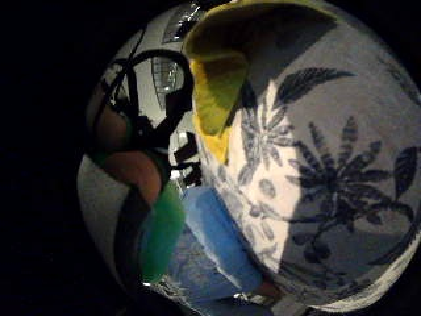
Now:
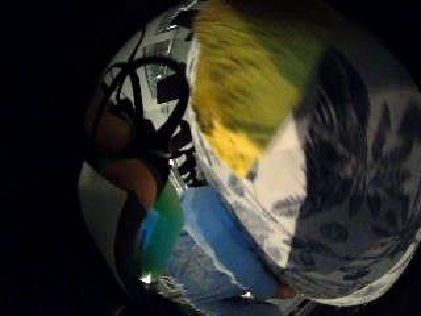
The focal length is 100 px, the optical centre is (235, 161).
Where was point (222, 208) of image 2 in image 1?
[217, 204]
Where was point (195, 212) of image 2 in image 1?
[194, 205]
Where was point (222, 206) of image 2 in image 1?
[217, 202]
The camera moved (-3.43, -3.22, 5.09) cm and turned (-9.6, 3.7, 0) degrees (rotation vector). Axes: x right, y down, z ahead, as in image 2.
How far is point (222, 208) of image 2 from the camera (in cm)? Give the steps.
Same point in image 1: (217, 204)
Lens distortion: small
Corrected for the turn = (217, 204) rotated by (9.6, -3.7, 0) degrees = (211, 186)
Shift in y = 186 - 208 = -22 px
Pixels from centre = 186 - 161 = 25 px
Depth = (focal length * move down - pixels from centre * move ahead) / shift = (100 * (-3.22) - 25 * 5.09) / (-22) = (-322 - 127.25) / (-22) = -449.25 / (-22) = 20.4 cm
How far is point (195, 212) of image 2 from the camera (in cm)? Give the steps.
Same point in image 1: (194, 205)
Lens distortion: too large to triangulate
Estimated depth: about 17.4 cm
